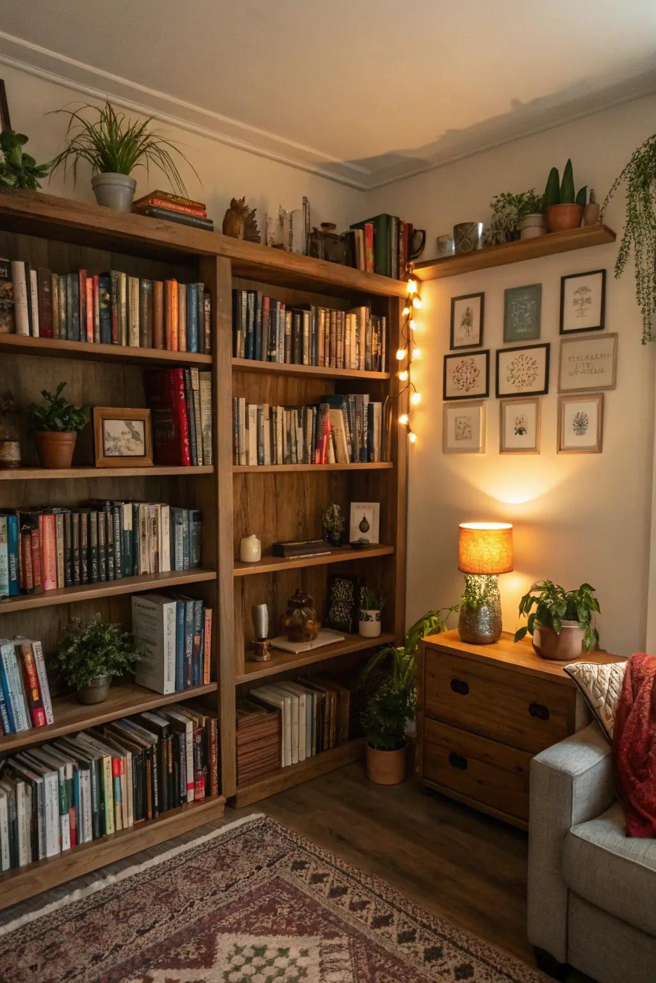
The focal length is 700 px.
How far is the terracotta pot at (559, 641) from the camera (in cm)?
248.8
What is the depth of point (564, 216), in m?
2.570
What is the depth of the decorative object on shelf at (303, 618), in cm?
304.5
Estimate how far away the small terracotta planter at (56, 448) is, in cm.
220.7
